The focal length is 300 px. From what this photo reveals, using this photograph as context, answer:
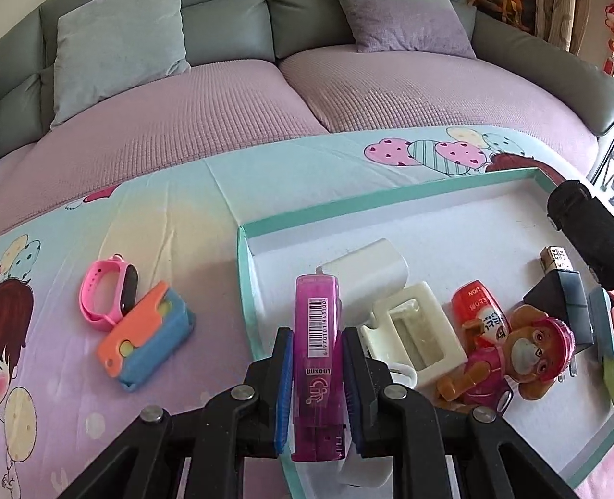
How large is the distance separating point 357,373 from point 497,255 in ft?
0.562

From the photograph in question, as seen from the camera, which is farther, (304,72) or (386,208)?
(304,72)

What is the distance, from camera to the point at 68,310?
179 millimetres

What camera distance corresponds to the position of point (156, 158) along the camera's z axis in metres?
0.333

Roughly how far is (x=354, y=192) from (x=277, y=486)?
21.9 centimetres

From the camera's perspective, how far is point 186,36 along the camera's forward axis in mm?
588

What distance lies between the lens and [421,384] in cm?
12.0

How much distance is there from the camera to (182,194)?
0.257m

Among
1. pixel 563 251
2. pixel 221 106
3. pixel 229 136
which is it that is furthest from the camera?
pixel 221 106

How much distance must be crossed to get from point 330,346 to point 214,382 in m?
0.086

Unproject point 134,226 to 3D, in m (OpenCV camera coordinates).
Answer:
(-0.156, -0.022, 0.234)

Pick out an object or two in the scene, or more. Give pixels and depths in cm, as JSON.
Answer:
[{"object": "pink lighter", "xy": [317, 372], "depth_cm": 10.5}]

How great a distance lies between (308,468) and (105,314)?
17.3 centimetres

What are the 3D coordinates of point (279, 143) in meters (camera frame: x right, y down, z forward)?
(-0.030, -0.118, 0.312)

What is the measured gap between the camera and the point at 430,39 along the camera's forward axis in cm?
60.6

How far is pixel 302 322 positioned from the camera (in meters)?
0.117

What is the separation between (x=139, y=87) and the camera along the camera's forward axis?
0.533 m

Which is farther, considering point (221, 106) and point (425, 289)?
point (221, 106)
